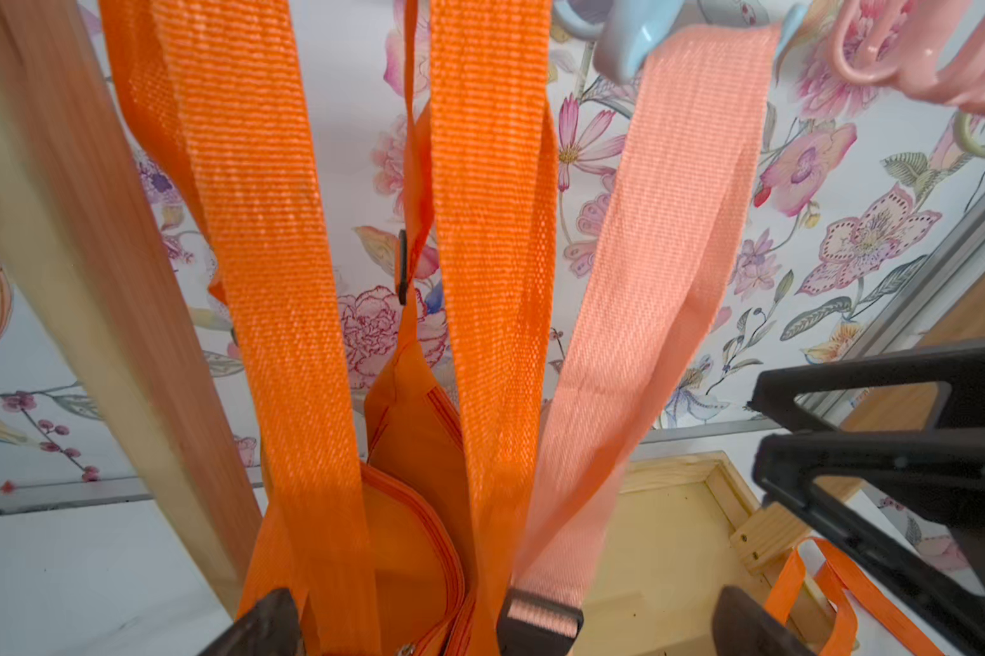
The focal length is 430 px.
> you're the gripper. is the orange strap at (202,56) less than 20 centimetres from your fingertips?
yes
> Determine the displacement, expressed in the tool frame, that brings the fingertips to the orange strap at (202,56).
left 5.6 centimetres, up 10.1 centimetres, forward 3.1 centimetres
